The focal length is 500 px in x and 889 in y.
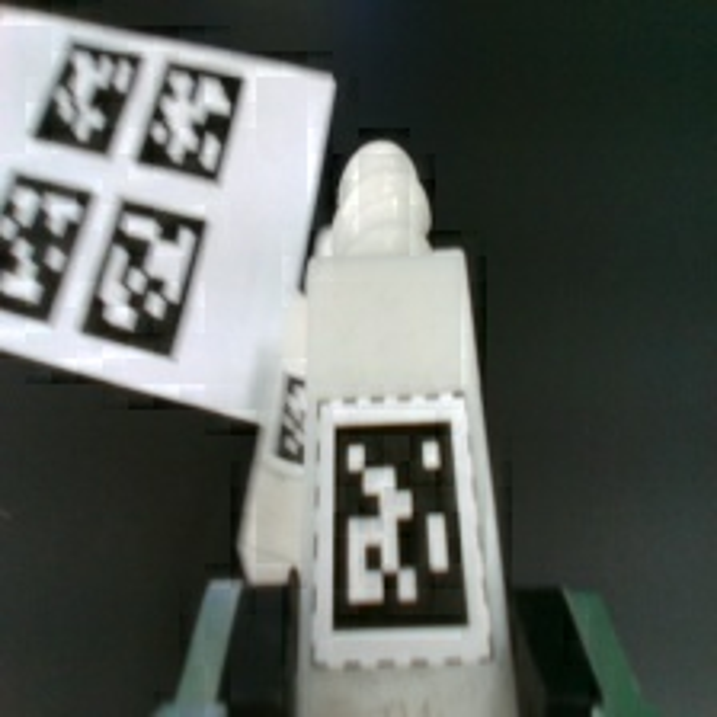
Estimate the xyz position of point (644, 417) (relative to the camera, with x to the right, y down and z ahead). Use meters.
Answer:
(0.118, 0.015, 0.213)

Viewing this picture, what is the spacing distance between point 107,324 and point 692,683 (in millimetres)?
251

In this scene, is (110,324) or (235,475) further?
(110,324)

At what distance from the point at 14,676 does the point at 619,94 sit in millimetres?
317

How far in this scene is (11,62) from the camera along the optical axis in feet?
0.956

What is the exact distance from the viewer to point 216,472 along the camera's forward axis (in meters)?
0.209

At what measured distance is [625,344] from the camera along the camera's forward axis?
0.735 feet

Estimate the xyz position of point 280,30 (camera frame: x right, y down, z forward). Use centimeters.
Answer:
(-4.9, -10.6, 29.7)

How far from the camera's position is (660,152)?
261 mm

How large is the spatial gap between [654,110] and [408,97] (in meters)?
0.131

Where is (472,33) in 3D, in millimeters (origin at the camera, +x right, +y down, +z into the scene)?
(63, -104, 294)

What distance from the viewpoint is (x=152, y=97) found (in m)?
0.280

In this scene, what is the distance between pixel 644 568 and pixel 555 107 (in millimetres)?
144

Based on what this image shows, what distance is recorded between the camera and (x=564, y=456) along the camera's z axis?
0.683 ft

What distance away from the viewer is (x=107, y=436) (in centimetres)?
21.5

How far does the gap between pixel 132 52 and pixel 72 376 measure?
124 mm

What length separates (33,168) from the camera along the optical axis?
26.4 cm

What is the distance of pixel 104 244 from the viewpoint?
247 millimetres

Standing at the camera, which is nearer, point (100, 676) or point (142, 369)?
point (100, 676)

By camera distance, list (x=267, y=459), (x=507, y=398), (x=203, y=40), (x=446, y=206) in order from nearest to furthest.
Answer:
(x=267, y=459), (x=507, y=398), (x=446, y=206), (x=203, y=40)

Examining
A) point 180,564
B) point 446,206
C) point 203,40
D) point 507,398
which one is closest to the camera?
point 180,564

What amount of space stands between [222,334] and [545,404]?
0.469 feet

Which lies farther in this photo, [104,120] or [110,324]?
[104,120]
